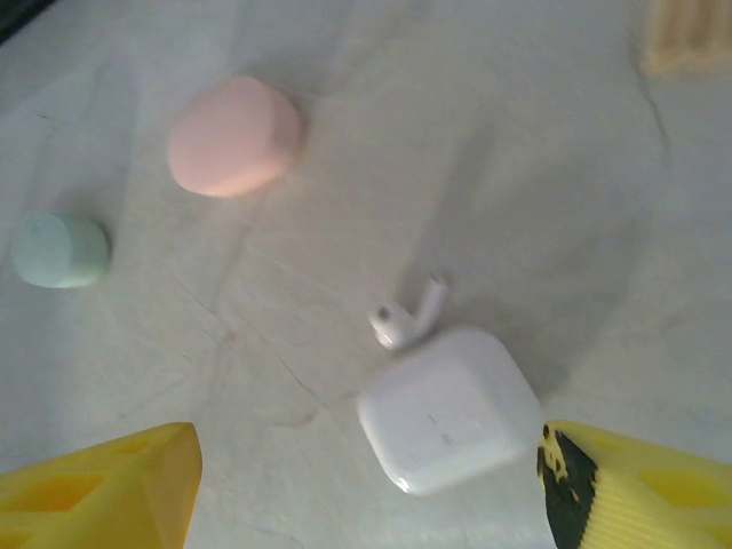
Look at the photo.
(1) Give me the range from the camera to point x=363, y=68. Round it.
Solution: around 18 centimetres
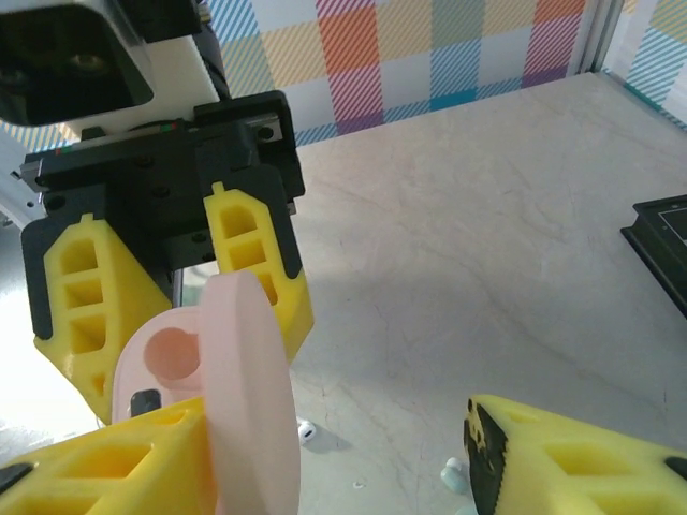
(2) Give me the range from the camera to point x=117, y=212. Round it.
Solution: around 14 centimetres
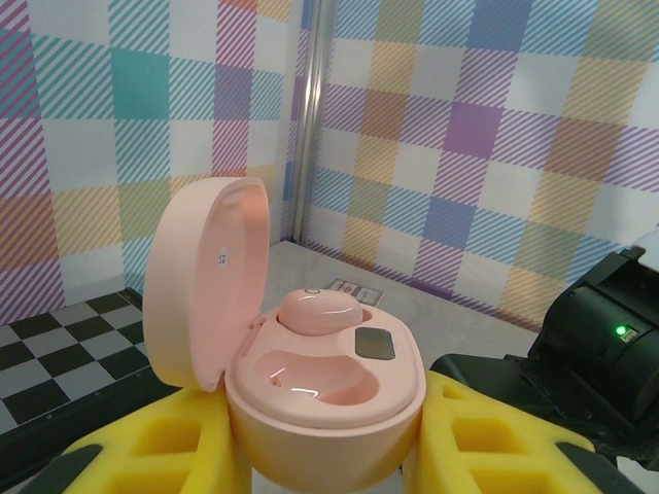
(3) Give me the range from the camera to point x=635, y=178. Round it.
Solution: around 61 centimetres
